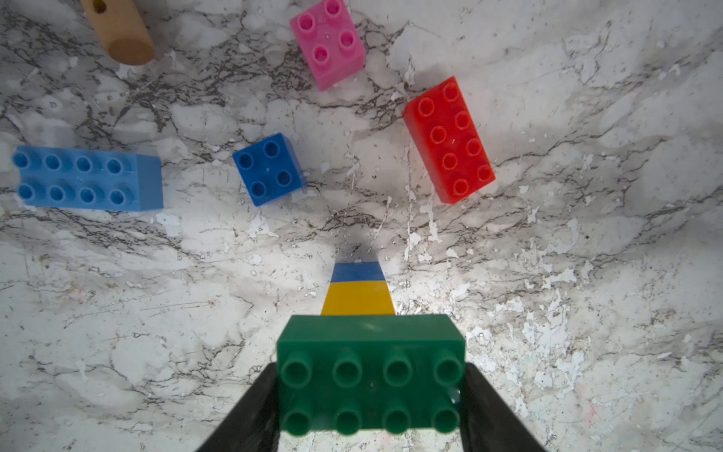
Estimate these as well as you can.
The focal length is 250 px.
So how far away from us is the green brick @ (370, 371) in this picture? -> Approximately 79 millimeters
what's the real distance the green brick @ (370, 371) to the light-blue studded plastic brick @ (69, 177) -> Approximately 197 millimeters
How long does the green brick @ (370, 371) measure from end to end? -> Approximately 55 millimeters
